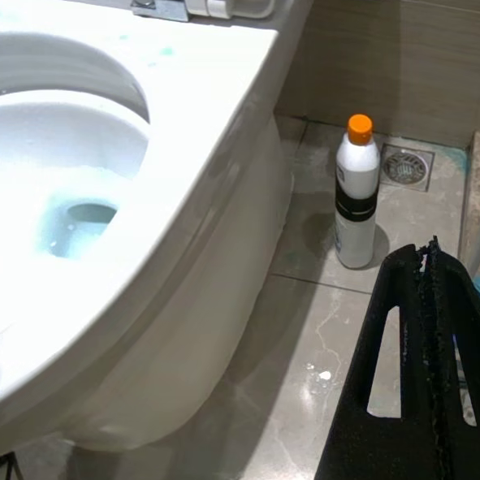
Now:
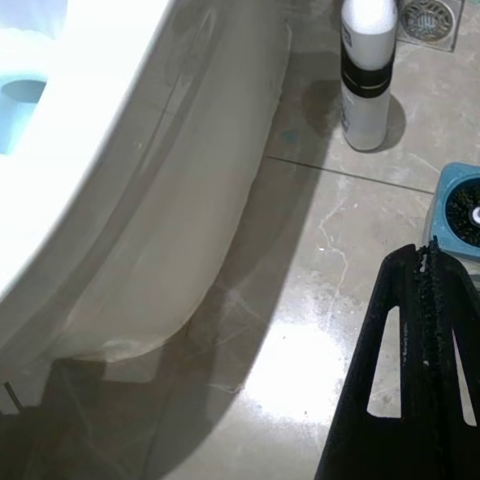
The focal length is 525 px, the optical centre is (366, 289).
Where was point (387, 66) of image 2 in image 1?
[372, 196]
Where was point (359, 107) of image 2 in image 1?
[350, 230]
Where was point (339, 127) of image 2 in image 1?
[333, 249]
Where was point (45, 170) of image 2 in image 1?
[125, 245]
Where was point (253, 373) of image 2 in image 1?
[253, 462]
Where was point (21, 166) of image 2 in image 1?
[108, 242]
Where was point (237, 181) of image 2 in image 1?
[246, 291]
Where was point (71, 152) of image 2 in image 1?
[145, 233]
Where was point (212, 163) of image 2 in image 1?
[228, 272]
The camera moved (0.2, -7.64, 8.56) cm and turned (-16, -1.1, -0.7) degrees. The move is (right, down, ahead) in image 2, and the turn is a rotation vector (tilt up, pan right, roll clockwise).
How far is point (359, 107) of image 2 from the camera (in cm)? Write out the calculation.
In image 1: (350, 230)
Lens distortion: small
Corrected for the turn = (350, 230) rotated by (16, 1.1, 0.7) degrees = (361, 72)
Parallax in y = 72 - 107 = -35 px
Pixels from centre = 72 - 289 = -217 px
Depth = (focal length * move down - pixels from centre * move ahead) / parallax = (525 * (-7.64) - (-217) * 8.56) / (-35) = (-4011 - (-1857.52)) / (-35) = -2153.48 / (-35) = 61.5 cm
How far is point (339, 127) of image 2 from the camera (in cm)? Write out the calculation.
In image 1: (333, 249)
Lens distortion: small
Corrected for the turn = (333, 249) rotated by (16, 1.1, 0.7) degrees = (343, 94)
Parallax in y = 94 - 127 = -33 px
Pixels from centre = 94 - 289 = -195 px
Depth = (focal length * move down - pixels from centre * move ahead) / parallax = (525 * (-7.64) - (-195) * 8.56) / (-33) = (-4011 - (-1669.2)) / (-33) = -2341.8 / (-33) = 71.0 cm
